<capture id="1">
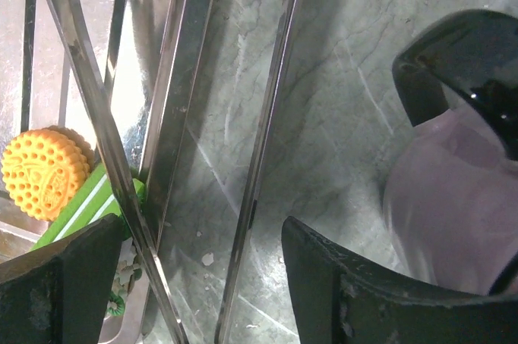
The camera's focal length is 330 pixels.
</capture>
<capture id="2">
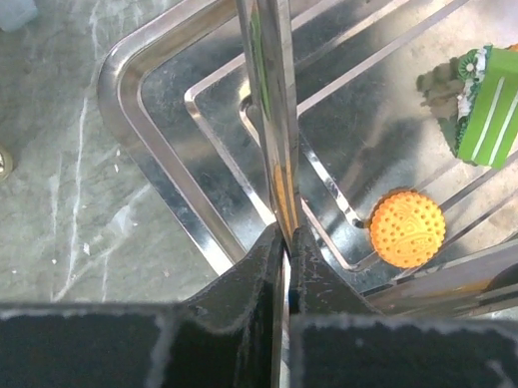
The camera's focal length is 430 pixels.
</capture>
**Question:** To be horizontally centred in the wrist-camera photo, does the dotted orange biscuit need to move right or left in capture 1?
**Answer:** Right

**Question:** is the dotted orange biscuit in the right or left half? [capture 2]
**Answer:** Right

